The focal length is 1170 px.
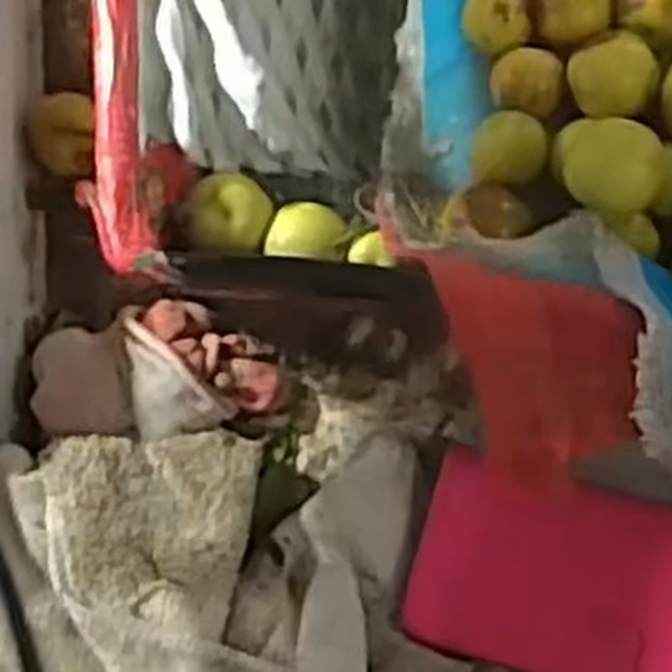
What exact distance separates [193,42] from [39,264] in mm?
129

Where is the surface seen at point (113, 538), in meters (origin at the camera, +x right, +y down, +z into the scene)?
(-0.088, 0.081, 0.483)

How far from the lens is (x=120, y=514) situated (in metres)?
0.488

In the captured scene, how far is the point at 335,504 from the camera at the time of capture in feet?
1.663

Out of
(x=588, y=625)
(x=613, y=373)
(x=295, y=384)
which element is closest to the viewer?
(x=613, y=373)

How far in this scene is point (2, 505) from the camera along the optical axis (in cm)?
48.6

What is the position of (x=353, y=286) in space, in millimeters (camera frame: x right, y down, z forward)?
(8, -22, 517)

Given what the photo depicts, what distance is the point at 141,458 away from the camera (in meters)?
0.499

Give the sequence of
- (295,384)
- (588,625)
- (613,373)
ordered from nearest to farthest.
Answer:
(613,373) → (588,625) → (295,384)

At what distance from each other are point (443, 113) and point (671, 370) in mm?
184

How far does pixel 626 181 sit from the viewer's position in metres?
0.455

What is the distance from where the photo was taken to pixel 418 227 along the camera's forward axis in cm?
51.5

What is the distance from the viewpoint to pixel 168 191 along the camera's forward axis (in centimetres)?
51.7

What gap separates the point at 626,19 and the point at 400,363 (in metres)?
0.181

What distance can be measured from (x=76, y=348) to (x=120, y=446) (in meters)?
0.055

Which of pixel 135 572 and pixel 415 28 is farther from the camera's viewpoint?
pixel 415 28

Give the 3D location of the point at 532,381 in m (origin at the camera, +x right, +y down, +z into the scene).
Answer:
(0.075, 0.017, 0.444)

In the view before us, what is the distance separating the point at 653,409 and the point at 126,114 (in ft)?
0.794

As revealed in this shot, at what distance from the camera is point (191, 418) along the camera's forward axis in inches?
20.41

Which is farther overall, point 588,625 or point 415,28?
point 415,28

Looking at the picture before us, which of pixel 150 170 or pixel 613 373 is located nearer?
pixel 613 373

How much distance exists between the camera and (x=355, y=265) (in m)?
0.509

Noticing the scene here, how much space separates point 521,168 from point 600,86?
48mm
